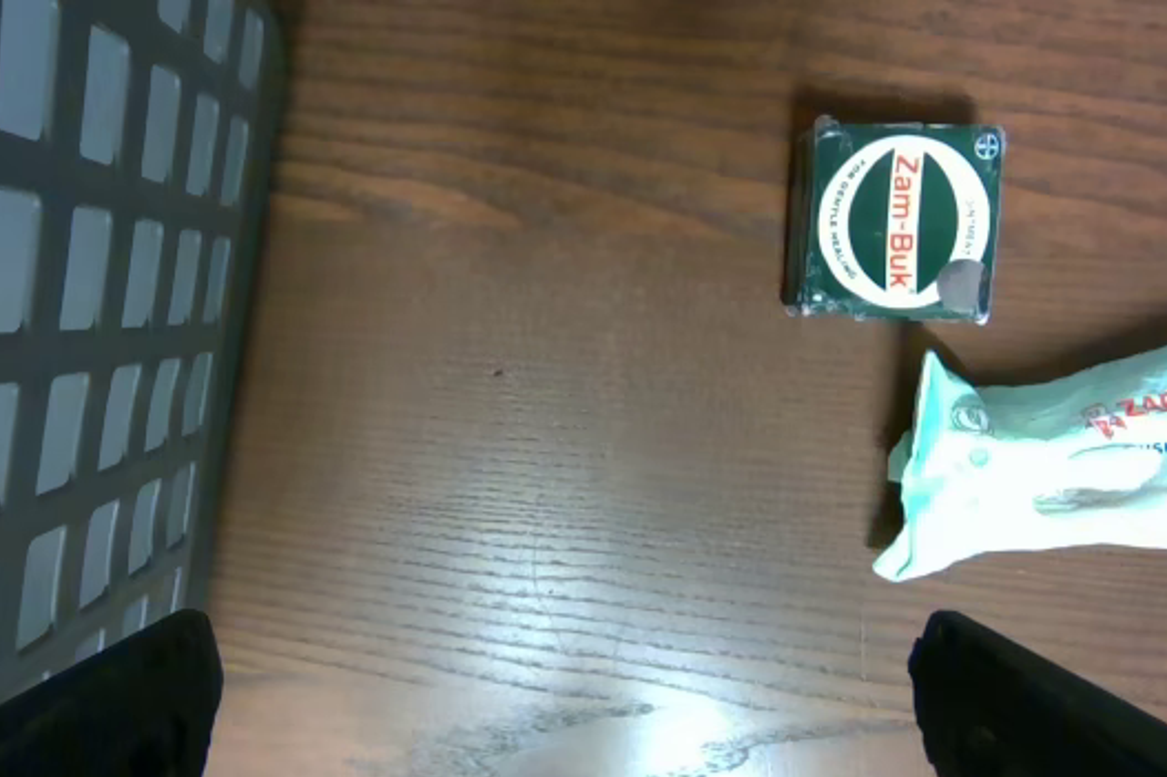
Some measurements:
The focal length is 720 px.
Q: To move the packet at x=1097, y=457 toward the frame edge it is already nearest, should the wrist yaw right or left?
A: left
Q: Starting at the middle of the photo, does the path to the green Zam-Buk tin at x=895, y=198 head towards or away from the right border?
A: towards
